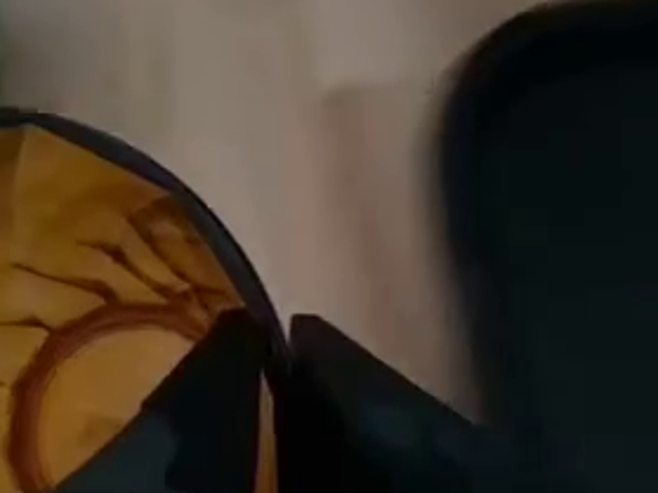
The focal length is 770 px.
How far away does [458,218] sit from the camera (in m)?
0.276

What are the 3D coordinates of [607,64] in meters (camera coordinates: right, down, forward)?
(0.101, -0.067, 0.298)

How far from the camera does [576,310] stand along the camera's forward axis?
26.8 cm

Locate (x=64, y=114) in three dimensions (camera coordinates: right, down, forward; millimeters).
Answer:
(-111, -55, 307)

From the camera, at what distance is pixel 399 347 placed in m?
0.267

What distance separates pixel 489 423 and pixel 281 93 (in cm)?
14.5

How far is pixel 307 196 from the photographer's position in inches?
11.36

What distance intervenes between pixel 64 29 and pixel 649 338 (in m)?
0.258

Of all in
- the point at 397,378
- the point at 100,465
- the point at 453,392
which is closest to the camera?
the point at 100,465

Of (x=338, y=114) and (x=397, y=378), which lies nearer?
(x=397, y=378)

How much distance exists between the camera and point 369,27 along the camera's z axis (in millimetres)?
313

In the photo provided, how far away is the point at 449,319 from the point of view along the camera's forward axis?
270mm

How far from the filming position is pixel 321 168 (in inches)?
11.51

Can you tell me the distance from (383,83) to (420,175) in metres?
0.042

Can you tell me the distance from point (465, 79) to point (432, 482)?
0.237 meters

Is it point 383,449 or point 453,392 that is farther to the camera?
point 453,392

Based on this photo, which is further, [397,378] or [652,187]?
[652,187]

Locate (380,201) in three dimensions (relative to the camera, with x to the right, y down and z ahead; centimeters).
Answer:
(1.8, -1.7, 28.6)

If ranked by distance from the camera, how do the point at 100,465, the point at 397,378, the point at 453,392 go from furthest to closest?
1. the point at 453,392
2. the point at 397,378
3. the point at 100,465

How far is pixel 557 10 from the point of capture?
0.288 metres

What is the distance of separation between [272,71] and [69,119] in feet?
0.279

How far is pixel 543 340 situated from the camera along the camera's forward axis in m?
0.266

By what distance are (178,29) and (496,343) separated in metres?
0.180
